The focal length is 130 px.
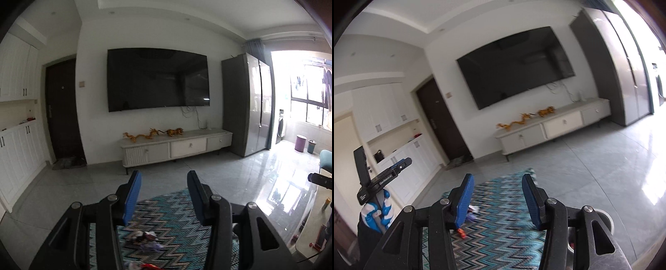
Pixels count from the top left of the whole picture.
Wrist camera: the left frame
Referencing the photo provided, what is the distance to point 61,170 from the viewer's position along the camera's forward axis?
4.777ft

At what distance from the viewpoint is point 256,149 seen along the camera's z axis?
1952mm

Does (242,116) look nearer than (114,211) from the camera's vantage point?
No

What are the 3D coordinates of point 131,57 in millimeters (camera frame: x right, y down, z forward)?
(-418, -1060, 1359)

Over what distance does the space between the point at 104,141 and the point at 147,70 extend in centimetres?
110.2

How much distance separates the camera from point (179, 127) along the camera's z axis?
6.300 ft

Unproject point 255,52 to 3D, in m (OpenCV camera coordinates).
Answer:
(1.883, -1.798, 1.627)

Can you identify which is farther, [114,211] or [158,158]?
[158,158]

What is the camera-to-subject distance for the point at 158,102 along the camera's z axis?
1.663 m

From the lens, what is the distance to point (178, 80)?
1660 mm

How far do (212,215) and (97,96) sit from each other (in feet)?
5.578

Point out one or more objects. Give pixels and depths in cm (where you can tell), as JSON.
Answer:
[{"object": "dark door", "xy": [62, 108], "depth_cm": 151.4}, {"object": "grey fridge", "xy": [247, 104], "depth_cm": 159.5}, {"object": "TV cabinet", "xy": [176, 147], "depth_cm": 168.9}, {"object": "wall TV", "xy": [157, 79], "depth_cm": 156.2}, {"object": "zigzag rug", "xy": [172, 220], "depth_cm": 43.5}, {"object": "red scrap", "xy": [148, 266]}]

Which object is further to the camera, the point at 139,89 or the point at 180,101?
the point at 180,101

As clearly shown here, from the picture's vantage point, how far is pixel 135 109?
1.609 meters

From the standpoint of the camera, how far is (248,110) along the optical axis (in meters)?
1.599

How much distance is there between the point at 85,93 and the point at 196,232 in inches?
68.83

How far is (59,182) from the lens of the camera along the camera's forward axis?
119.6 cm

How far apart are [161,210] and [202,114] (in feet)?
5.911
